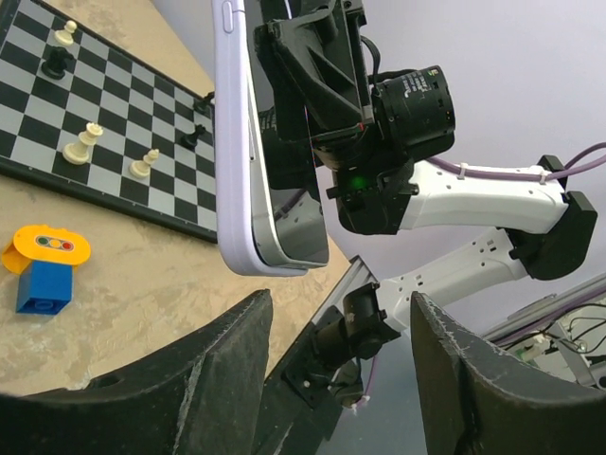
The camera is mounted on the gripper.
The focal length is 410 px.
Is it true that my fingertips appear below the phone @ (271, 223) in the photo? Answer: Yes.
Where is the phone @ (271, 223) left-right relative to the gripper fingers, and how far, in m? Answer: 0.022 meters to the left, roughly.
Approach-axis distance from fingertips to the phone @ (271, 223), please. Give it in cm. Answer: 1.0 centimeters in the pointing direction.
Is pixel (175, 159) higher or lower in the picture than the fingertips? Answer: Pixel (175, 159) is higher in the picture.
